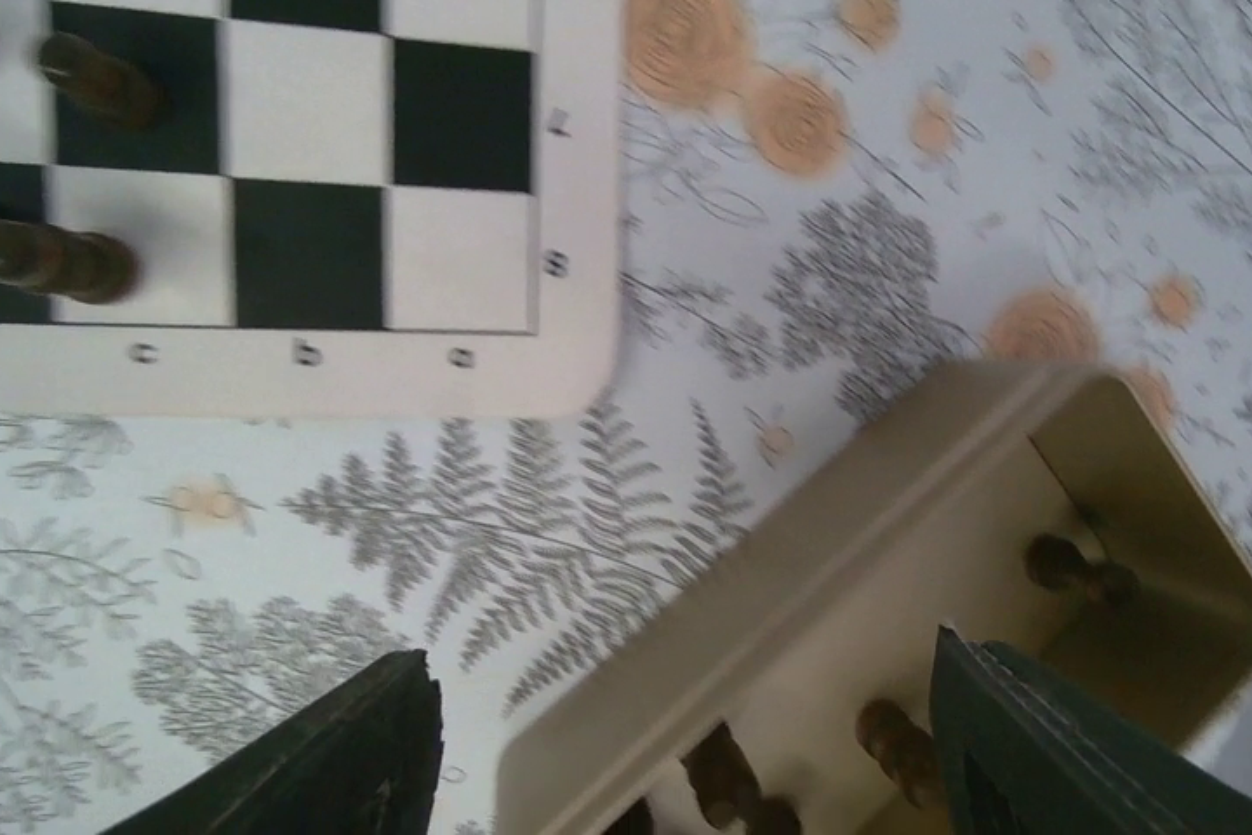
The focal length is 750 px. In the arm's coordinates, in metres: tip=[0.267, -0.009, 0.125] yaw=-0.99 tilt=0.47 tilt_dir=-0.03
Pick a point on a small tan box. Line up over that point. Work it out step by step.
Small tan box: pixel (731, 661)
Spot straight below the gripper: (589, 520)
Offset right in the image ~ 0.024 m
Offset up in the image ~ -0.023 m
Image right, in the arm's axes = (cos(yaw), sin(yaw)) = (cos(-0.99), sin(-0.99)) = (0.549, -0.836)
Image up, in the arm's axes = (-sin(yaw), cos(yaw)) = (0.836, 0.549)
Move = offset right * image right + offset up * image up = 0.024 * (0.549, -0.836) + (-0.023) * (0.836, 0.549) = (-0.006, -0.033) m
Goal = tip + move = (0.267, -0.009) + (-0.006, -0.033) = (0.261, -0.042) m
Distance to move = sqrt((-0.006)**2 + (-0.033)**2) = 0.034 m
Already lined up (within 0.02 m)? 0.034 >= 0.02, so no
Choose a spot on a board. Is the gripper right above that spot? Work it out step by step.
Board: pixel (362, 200)
Spot straight below the gripper: (589, 520)
Offset right in the image ~ -0.057 m
Offset up in the image ~ 0.085 m
Image right, in the arm's axes = (cos(yaw), sin(yaw)) = (cos(-0.99), sin(-0.99)) = (0.549, -0.836)
Image up, in the arm's axes = (-sin(yaw), cos(yaw)) = (0.836, 0.549)
Move = offset right * image right + offset up * image up = -0.057 * (0.549, -0.836) + 0.085 * (0.836, 0.549) = (0.040, 0.094) m
Goal = tip + move = (0.267, -0.009) + (0.040, 0.094) = (0.307, 0.085) m
Distance to move = sqrt(0.040**2 + 0.094**2) = 0.102 m
Lined up (within 0.02 m)? 0.102 >= 0.02, so no
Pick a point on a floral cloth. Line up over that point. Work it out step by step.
Floral cloth: pixel (1096, 181)
Spot straight below the gripper: (589, 520)
Offset right in the image ~ 0.160 m
Offset up in the image ~ 0.100 m
Image right, in the arm's axes = (cos(yaw), sin(yaw)) = (cos(-0.99), sin(-0.99)) = (0.549, -0.836)
Image up, in the arm's axes = (-sin(yaw), cos(yaw)) = (0.836, 0.549)
Move = offset right * image right + offset up * image up = 0.160 * (0.549, -0.836) + 0.100 * (0.836, 0.549) = (0.171, -0.079) m
Goal = tip + move = (0.267, -0.009) + (0.171, -0.079) = (0.438, -0.088) m
Distance to move = sqrt(0.171**2 + (-0.079)**2) = 0.188 m
Already lined up (within 0.02 m)? 0.188 >= 0.02, so no
